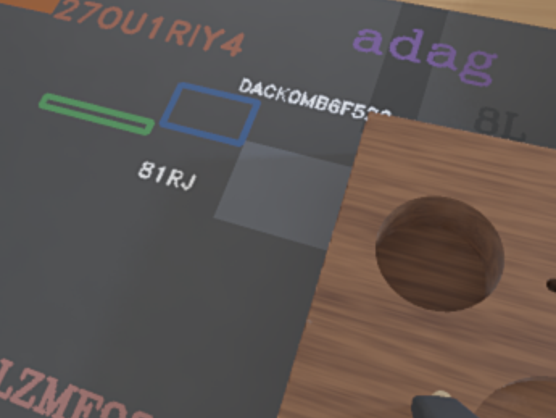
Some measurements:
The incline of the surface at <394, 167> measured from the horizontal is 0 degrees.
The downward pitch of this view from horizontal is 63 degrees.
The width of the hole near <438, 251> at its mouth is 1.7 in.
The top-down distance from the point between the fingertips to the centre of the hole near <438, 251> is 3.6 in.
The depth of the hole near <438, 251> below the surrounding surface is 1.0 in.
